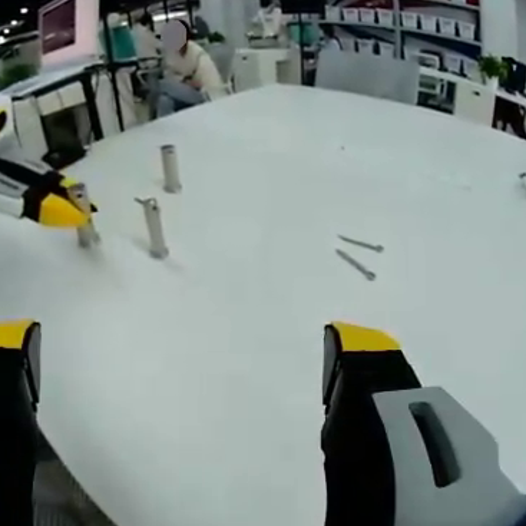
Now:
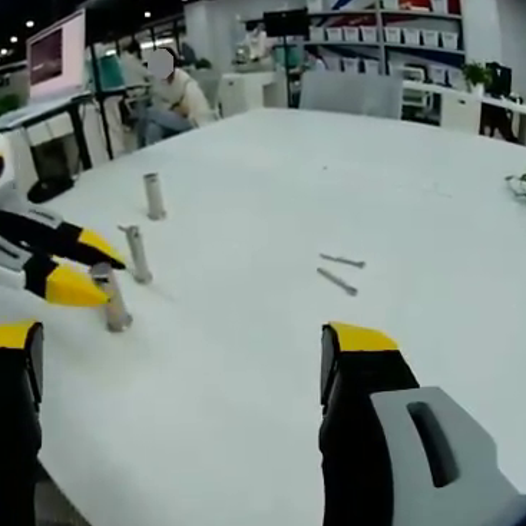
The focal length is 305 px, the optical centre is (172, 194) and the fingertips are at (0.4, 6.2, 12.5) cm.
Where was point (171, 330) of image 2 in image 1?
[185, 306]
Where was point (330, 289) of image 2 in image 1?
[347, 272]
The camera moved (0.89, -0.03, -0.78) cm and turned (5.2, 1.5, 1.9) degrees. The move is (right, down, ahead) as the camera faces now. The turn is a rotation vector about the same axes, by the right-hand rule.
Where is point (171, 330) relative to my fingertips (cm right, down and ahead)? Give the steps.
Same point in image 1: (185, 306)
Lens distortion: small
With the camera's turn undone = (185, 306) rotated by (-5.2, -1.5, -1.9) degrees = (182, 338)
Disparity in x = 182 − 171 = 11 px
Pixels from centre = 182 − 172 = 10 px
Depth = (focal length × move right − pixels from centre × move ahead) / disparity = (305 × 0.89 − 10 × (-0.78)) / 11 = (271.45 − (-7.8)) / 11 = 279.25 / 11 = 25.4 cm
Right of the camera ≈ -0.1 cm
Down from the camera ≈ 12.2 cm
Offset = (right, down, depth) − fingertips = (-0.1, 12.2, 25.4) − (0.4, 6.2, 12.5) = (-0.5, 6.0, 12.9) cm
Would closing now pinch that exact spot? no
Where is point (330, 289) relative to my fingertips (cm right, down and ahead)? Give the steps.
Same point in image 1: (347, 272)
Lens distortion: too large to triangulate
Depth by eye ≈ 25.1 cm
Right of the camera ≈ 14.9 cm
Down from the camera ≈ 9.0 cm
Offset = (right, down, depth) − fingertips = (14.9, 9.0, 25.1) − (0.4, 6.2, 12.5) = (14.5, 2.8, 12.6) cm
Would closing now pinch that exact spot? no
